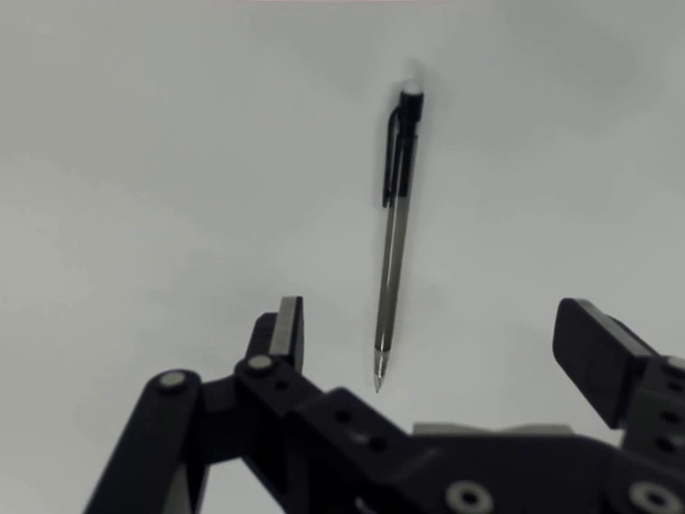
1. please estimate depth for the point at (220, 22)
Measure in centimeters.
17.3 centimeters.
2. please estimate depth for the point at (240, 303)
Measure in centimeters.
23.6 centimeters.
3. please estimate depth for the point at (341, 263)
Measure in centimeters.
21.8 centimeters.
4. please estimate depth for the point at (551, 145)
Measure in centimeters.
18.3 centimeters.
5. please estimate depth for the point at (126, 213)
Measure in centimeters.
21.7 centimeters.
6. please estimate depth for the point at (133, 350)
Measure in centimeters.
26.0 centimeters.
